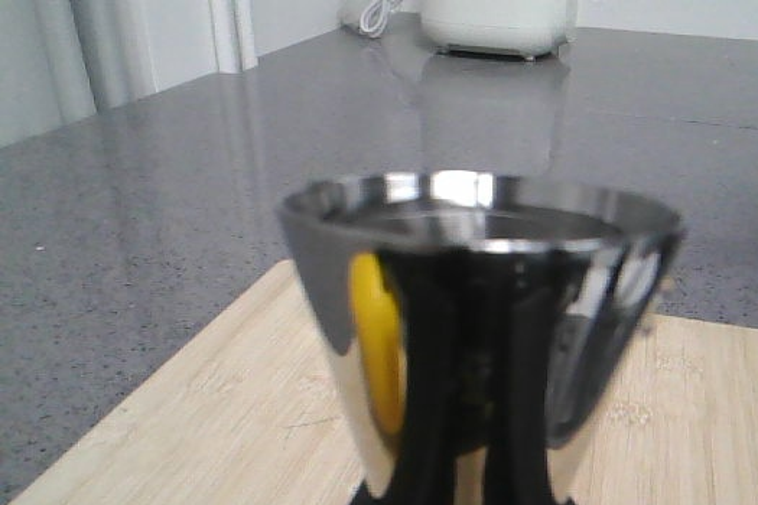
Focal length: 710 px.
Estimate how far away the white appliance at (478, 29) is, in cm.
95.0
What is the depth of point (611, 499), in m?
0.238
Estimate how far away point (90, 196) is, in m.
0.497
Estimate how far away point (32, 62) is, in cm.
58.9
